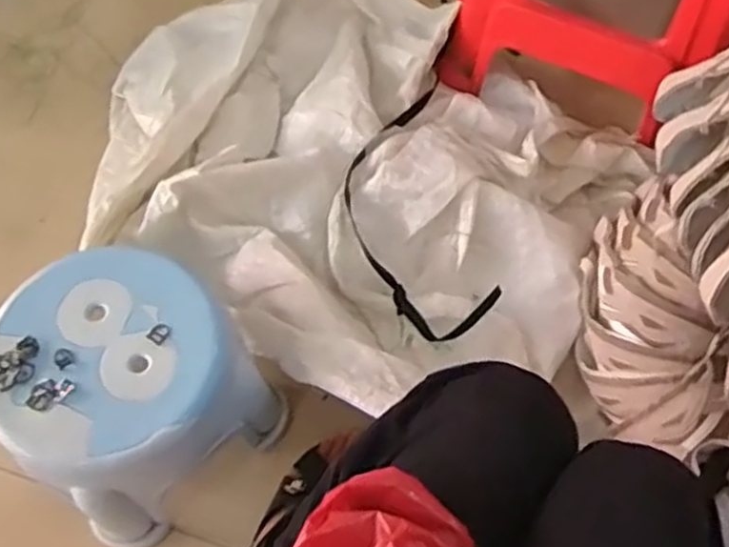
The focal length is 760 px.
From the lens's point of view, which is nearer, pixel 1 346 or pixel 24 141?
pixel 1 346

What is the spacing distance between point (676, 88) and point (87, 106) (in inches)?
31.56

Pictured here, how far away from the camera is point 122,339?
2.446 feet

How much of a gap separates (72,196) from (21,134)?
131 millimetres

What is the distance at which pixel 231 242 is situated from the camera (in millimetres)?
978

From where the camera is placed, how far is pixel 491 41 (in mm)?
1056

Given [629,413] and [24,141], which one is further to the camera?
[24,141]

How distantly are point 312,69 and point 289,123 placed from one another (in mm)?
135

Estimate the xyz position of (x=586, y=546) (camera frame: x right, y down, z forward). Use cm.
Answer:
(13.2, 16.3, 44.8)

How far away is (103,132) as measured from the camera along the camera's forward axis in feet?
3.62

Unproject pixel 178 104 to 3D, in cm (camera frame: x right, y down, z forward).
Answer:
(-26.1, -23.8, 108.2)

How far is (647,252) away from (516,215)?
0.17m

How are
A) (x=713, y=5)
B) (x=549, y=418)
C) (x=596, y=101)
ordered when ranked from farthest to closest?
(x=596, y=101)
(x=713, y=5)
(x=549, y=418)

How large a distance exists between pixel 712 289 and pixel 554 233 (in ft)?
0.91

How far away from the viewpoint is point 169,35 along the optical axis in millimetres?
1137

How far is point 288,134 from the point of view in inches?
41.71

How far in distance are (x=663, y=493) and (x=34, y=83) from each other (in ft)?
3.48

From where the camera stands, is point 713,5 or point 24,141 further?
point 24,141

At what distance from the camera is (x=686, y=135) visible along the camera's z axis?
2.642 feet

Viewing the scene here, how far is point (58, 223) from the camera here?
3.489 ft

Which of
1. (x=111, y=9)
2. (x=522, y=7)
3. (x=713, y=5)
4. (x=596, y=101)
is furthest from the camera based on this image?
(x=111, y=9)

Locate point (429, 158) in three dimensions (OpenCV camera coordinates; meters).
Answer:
(0.082, -0.145, 0.961)

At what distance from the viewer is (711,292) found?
69.1 centimetres
